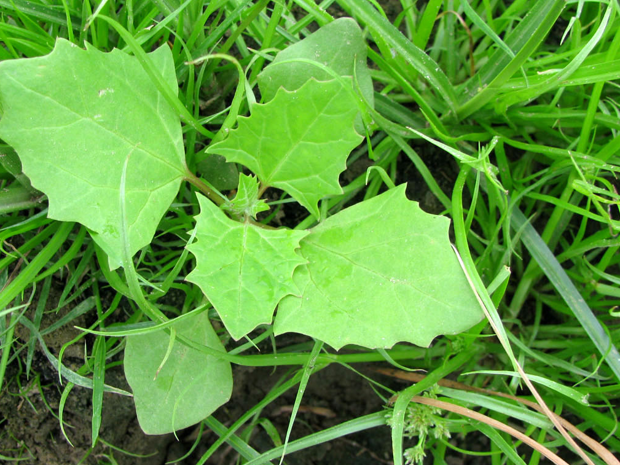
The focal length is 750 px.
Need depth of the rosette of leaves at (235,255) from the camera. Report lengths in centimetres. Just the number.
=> 22.0
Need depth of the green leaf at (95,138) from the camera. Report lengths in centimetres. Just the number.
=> 21.4
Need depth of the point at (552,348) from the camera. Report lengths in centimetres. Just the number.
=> 27.0
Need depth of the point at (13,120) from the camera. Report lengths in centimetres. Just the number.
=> 20.3
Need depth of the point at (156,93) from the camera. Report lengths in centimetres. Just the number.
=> 22.3
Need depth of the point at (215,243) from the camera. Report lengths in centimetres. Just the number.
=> 21.9
